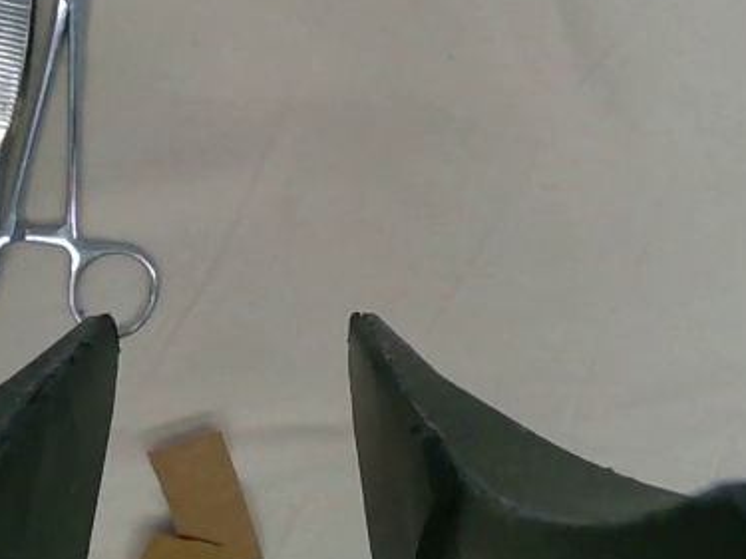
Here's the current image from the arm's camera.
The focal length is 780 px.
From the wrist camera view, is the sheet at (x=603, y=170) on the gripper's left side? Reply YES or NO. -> NO
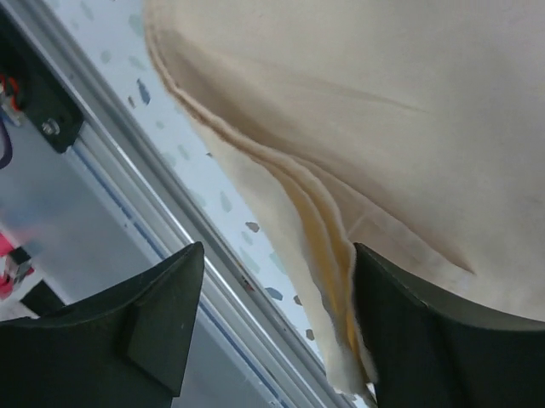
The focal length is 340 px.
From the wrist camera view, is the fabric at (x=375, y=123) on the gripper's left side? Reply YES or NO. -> NO
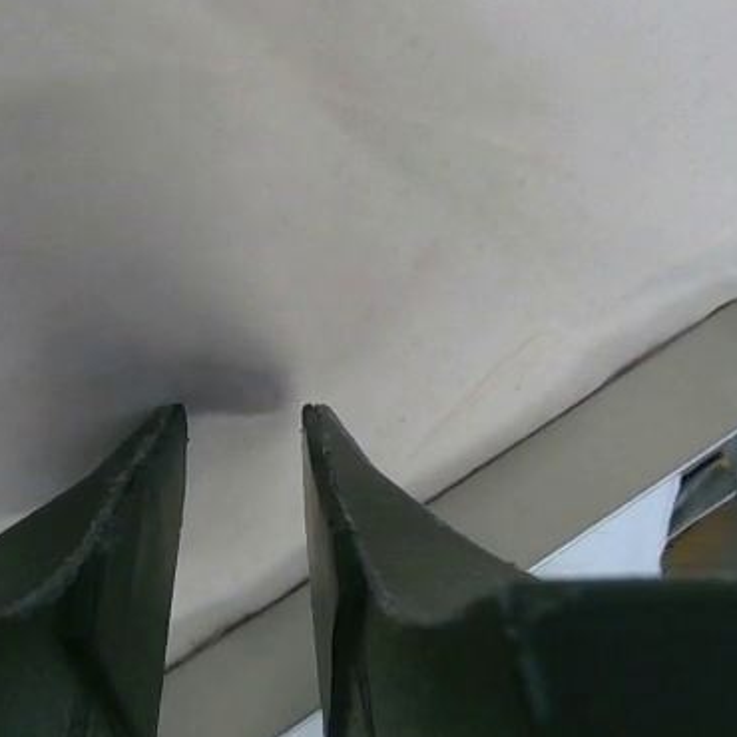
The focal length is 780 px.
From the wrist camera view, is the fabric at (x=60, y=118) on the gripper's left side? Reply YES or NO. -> YES
